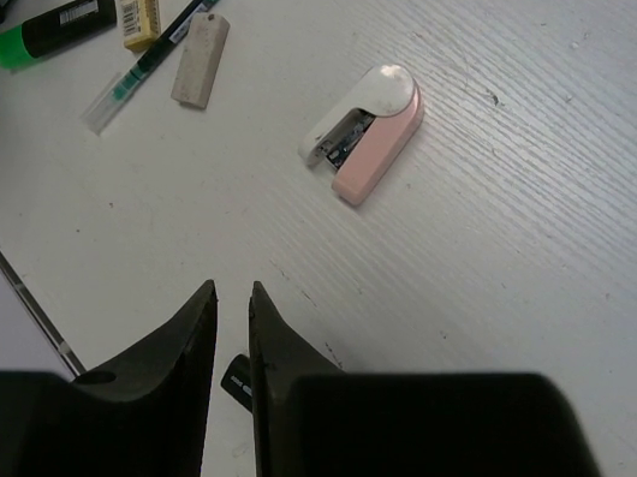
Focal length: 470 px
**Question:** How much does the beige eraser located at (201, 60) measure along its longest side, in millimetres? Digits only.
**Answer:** 57

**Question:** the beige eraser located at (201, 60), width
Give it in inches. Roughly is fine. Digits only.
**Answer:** 1

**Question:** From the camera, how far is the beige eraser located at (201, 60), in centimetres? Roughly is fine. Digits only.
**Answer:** 28

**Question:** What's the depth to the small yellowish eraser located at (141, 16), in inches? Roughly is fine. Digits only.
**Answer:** 12

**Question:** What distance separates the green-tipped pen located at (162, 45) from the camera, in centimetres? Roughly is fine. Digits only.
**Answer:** 30

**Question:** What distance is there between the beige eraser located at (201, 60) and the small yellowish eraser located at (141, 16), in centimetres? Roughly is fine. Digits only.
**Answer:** 6

